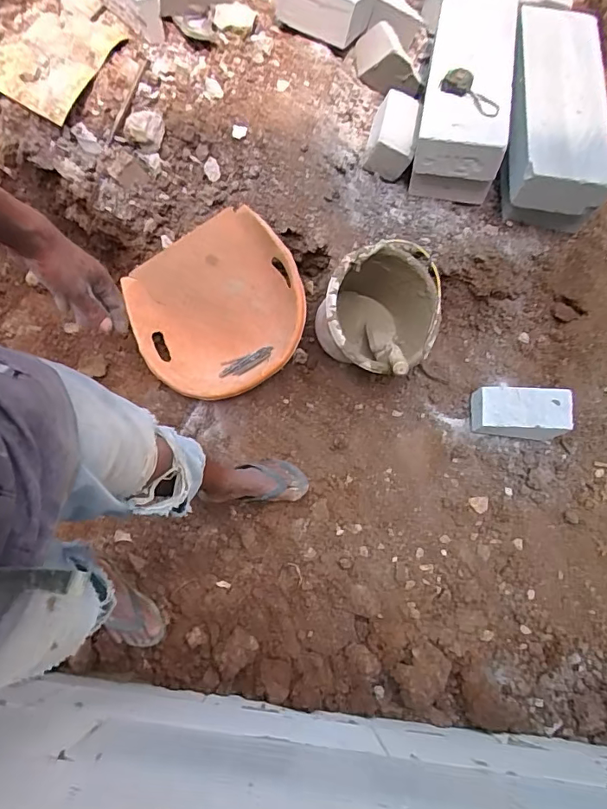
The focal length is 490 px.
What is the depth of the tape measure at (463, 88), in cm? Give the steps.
Endpoints: (443, 76), (499, 109)
Real size ~ 15.6 cm
Apparent size = sqrt((499 - 443)**2 + (109 - 76)**2) = 65 px
Depth = focal length * real size / apparent size = 490 * 15.6 / 65 = 117.6 cm
